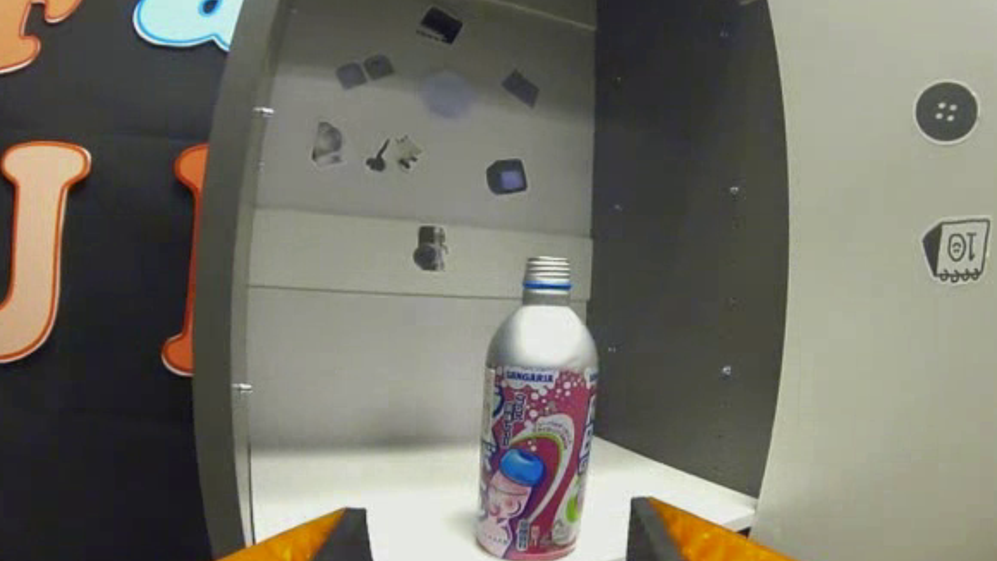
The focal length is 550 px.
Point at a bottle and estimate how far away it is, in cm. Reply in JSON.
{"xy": [540, 362], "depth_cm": 28.4}
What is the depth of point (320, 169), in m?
0.485
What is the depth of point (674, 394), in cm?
45.5
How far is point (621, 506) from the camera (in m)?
0.360
